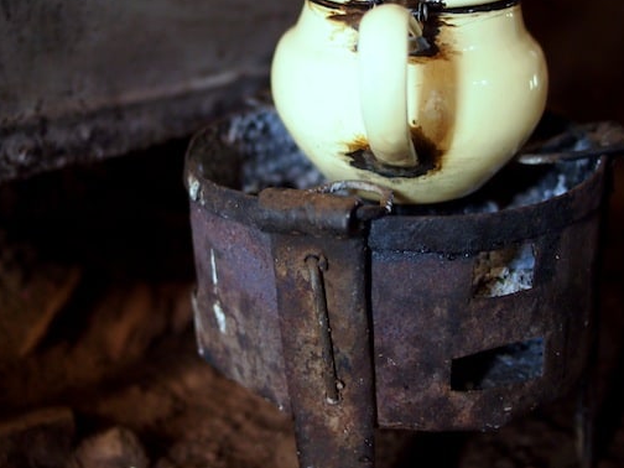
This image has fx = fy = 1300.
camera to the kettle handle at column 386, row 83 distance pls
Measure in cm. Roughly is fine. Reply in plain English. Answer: Seen from the camera, the kettle handle at column 386, row 83 lies at a depth of 66 cm.
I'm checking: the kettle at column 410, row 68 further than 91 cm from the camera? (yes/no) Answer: No
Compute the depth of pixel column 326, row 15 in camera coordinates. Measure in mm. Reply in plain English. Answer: The distance from the camera to pixel column 326, row 15 is 724 mm.
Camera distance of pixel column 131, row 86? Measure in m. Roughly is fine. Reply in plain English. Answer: From the lens, pixel column 131, row 86 is about 0.96 m away.
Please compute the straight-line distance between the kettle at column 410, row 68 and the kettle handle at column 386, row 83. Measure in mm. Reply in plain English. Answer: The 3D distance between the kettle at column 410, row 68 and the kettle handle at column 386, row 83 comes to 44 mm.
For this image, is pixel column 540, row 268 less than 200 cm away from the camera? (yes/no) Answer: Yes
